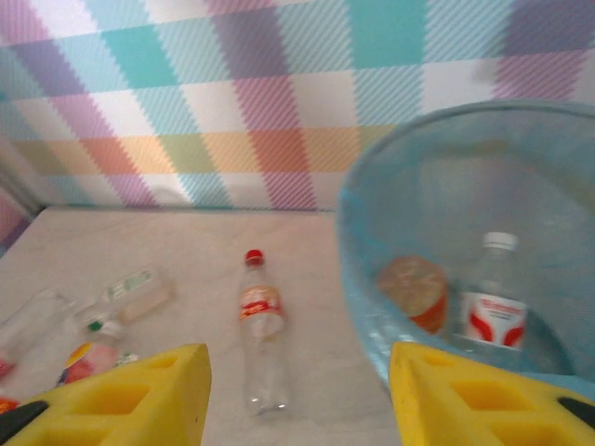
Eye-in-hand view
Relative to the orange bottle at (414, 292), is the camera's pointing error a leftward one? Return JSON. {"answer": "yes"}
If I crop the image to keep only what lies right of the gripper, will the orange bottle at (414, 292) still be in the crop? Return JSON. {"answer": "yes"}
